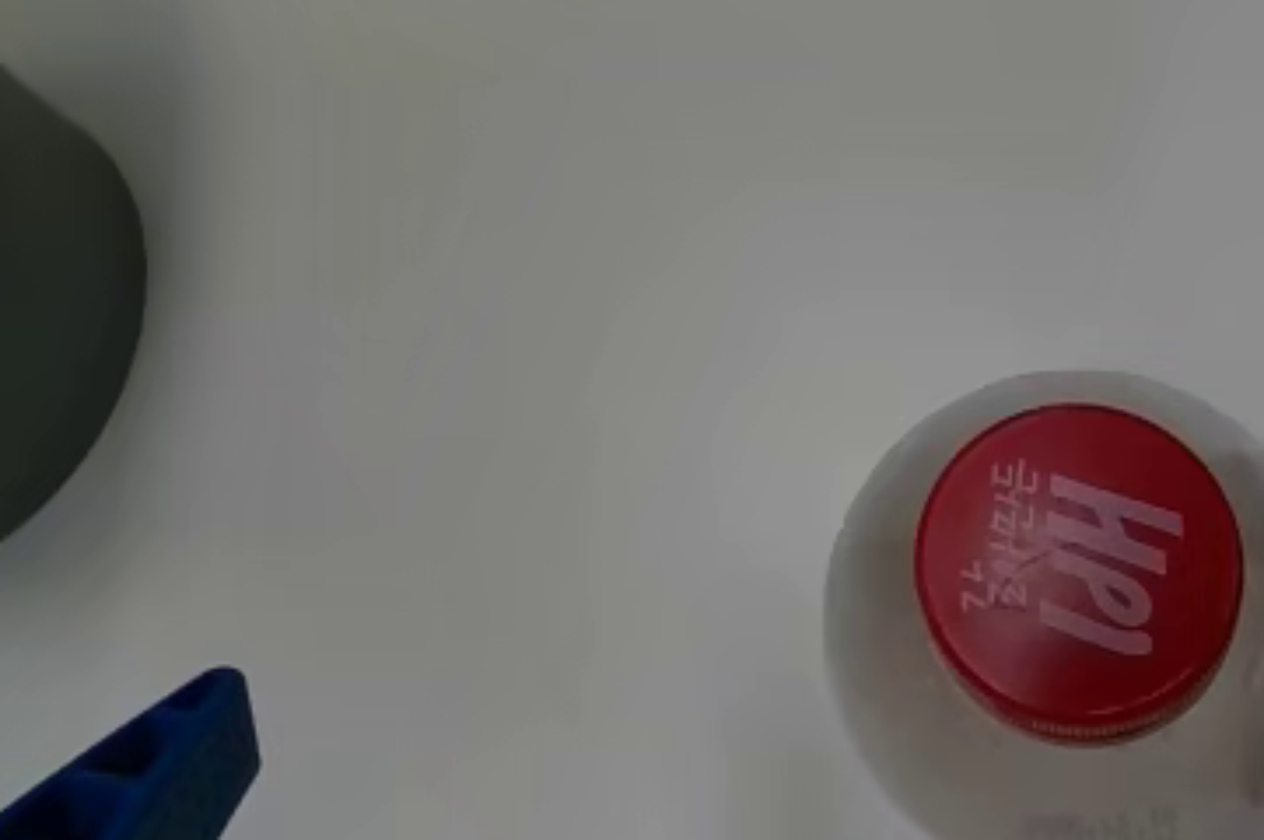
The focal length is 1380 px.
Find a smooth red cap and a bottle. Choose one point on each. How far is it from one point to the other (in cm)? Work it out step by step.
Smooth red cap: at (1059, 572), depth ≈ 12.5 cm
Bottle: at (1034, 628), depth ≈ 12.4 cm
Gap in the image plane ≈ 0.5 cm
Depth gap = 12.5 - 12.4 = 0.1 cm
Straight-line distance = √(gap in the image plane² + depth gap²) = √(0.5² + 0.1²) = 0.5 cm
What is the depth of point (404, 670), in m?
0.357
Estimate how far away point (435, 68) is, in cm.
40.7
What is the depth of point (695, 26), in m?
0.392
